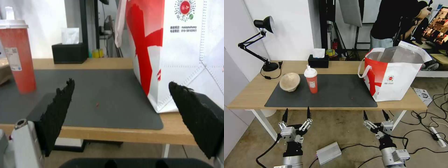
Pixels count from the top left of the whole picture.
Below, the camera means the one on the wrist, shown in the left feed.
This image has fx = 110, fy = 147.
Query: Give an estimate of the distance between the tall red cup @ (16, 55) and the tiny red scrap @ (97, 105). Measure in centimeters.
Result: around 29.9 centimeters
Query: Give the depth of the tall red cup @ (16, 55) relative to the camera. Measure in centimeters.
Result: around 37.1 centimeters
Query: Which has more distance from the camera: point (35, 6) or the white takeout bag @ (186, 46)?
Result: point (35, 6)
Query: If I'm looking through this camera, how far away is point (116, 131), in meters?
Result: around 0.252 meters
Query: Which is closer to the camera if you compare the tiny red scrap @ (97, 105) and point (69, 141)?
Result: the tiny red scrap @ (97, 105)
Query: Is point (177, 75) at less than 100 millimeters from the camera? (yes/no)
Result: no
